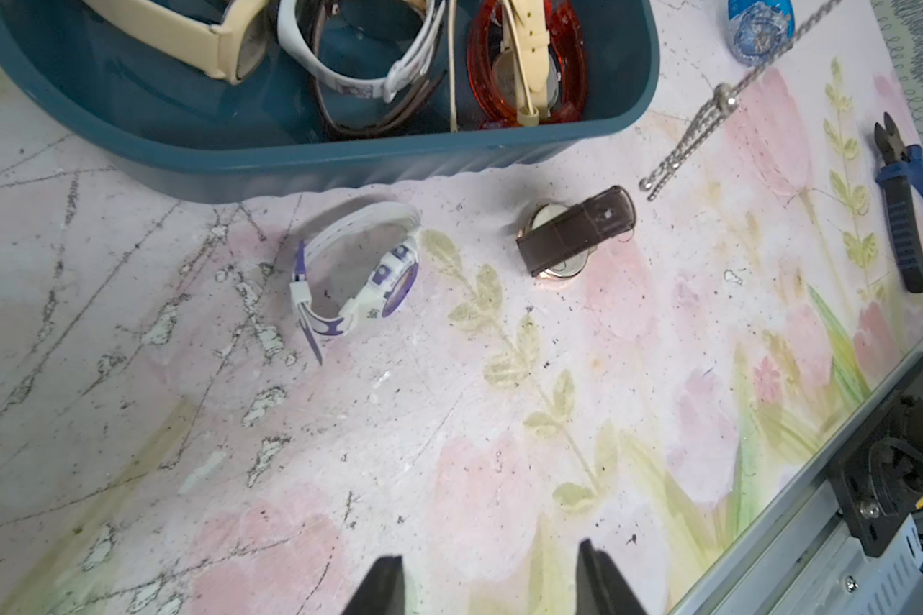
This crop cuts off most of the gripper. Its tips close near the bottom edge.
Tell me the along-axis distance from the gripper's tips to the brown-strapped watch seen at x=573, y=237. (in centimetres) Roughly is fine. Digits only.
16
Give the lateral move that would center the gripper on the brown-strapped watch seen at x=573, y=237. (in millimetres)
right: 39
